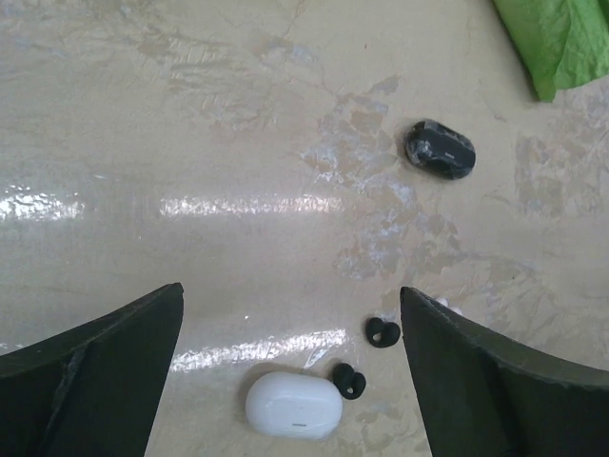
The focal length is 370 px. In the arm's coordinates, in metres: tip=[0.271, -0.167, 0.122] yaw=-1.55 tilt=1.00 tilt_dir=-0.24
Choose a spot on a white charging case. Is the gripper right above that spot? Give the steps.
White charging case: pixel (290, 405)
Going straight down, the gripper lands at: (234, 284)
Error right in the picture ≈ 0.033 m
Error up in the picture ≈ -0.076 m
Picture right, in the arm's axes = (cos(yaw), sin(yaw)) = (cos(-1.55), sin(-1.55)) = (0.021, -1.000)
Picture up, in the arm's axes = (-sin(yaw), cos(yaw)) = (1.000, 0.021)
Move = error right · picture right + error up · picture up = 0.033 · (0.021, -1.000) + (-0.076) · (1.000, 0.021) = (-0.075, -0.035) m
New position = tip + move = (0.271, -0.167) + (-0.075, -0.035) = (0.196, -0.202) m
Distance to move = √((-0.075)² + (-0.035)²) = 0.083 m
Lined up (within 0.02 m)? 0.083 ≥ 0.02, so no
